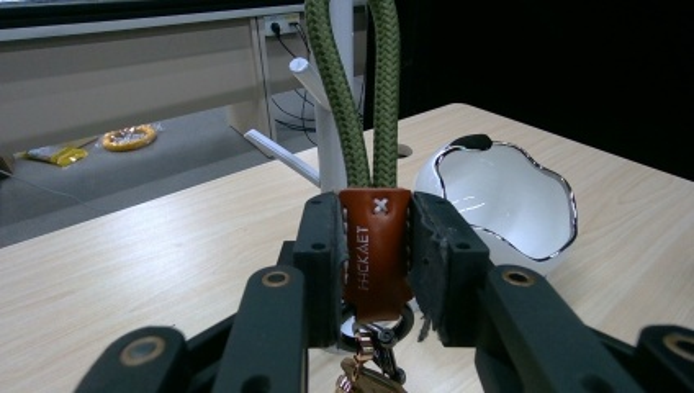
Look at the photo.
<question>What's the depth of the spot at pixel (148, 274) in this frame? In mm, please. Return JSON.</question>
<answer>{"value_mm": 331}</answer>
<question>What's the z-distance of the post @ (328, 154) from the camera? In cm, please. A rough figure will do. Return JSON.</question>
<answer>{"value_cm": 19}</answer>
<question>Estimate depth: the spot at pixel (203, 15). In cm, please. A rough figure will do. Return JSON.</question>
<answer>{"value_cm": 124}</answer>
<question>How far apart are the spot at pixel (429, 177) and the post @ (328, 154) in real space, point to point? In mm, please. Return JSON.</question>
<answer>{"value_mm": 121}</answer>
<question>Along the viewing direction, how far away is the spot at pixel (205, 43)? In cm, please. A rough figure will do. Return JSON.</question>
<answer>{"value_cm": 135}</answer>
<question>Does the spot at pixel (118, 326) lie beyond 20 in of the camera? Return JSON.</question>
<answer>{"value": false}</answer>
